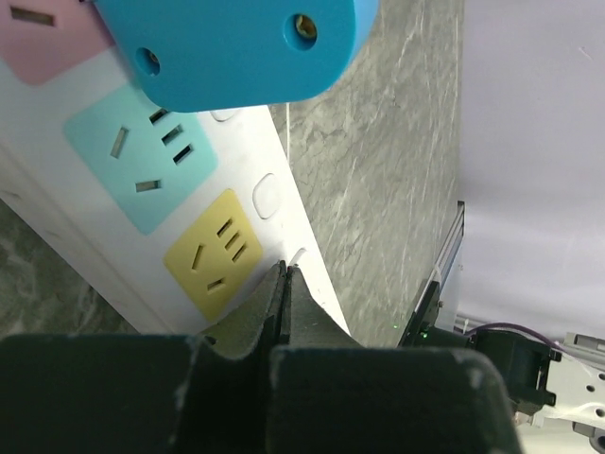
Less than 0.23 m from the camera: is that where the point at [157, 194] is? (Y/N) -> Y
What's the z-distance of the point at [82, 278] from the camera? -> roughly 0.117 m
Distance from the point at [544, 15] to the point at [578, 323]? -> roughly 0.544 m
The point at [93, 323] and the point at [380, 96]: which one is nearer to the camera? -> the point at [93, 323]
